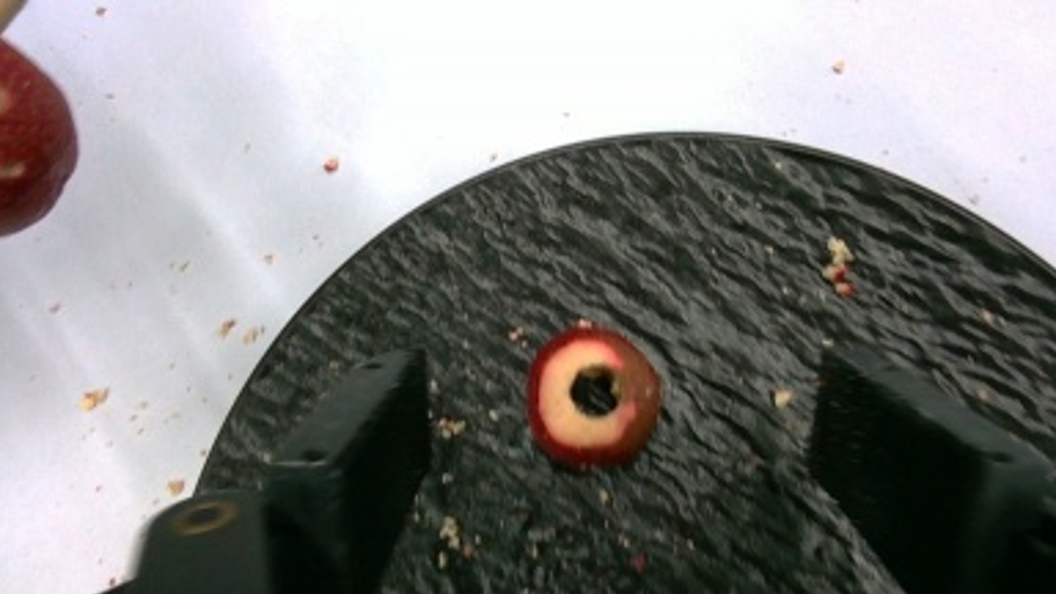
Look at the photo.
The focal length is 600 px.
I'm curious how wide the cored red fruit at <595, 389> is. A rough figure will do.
Roughly 3 cm
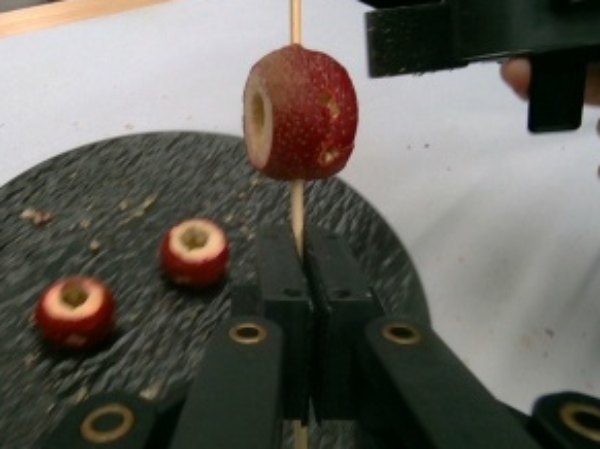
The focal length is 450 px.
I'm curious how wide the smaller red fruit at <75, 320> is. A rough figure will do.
Roughly 3 cm
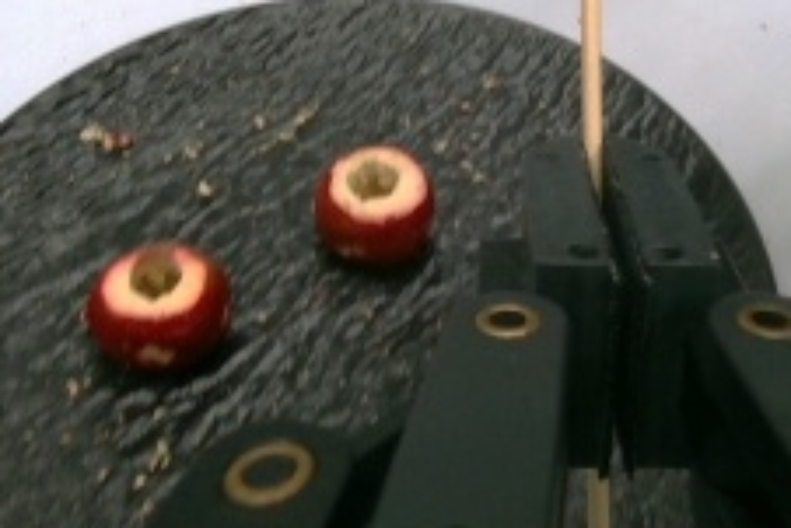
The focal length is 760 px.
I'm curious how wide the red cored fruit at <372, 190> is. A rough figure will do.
Roughly 3 cm
